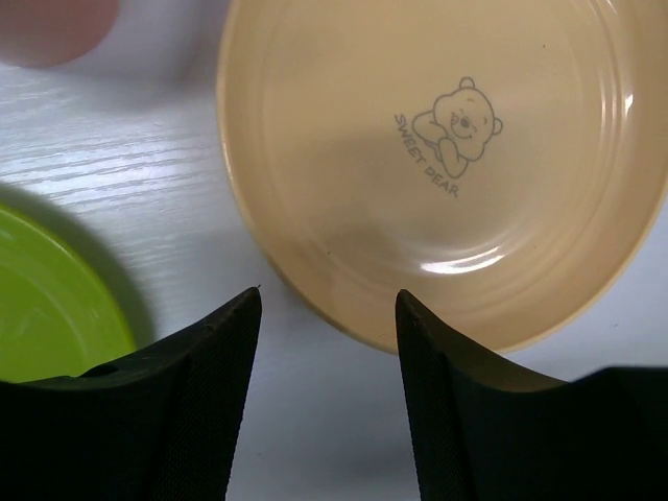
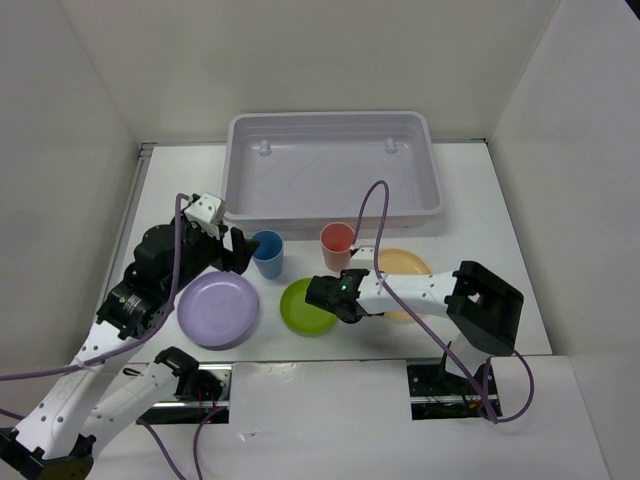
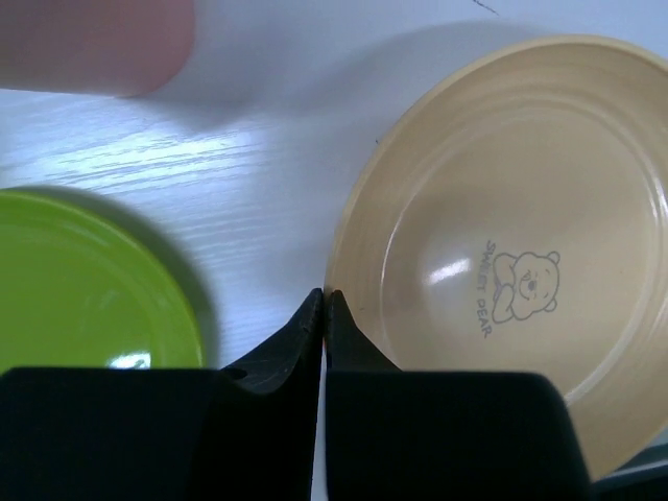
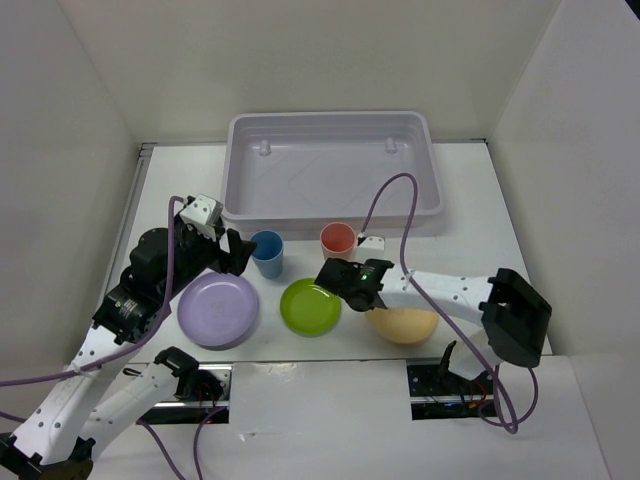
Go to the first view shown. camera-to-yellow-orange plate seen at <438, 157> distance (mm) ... 183
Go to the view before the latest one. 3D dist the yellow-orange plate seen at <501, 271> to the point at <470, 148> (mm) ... 58
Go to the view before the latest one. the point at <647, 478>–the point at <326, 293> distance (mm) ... 234
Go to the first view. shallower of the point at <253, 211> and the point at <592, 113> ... point at <253, 211>
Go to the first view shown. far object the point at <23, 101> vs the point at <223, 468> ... point at <23, 101>
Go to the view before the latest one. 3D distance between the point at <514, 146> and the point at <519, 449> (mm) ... 160
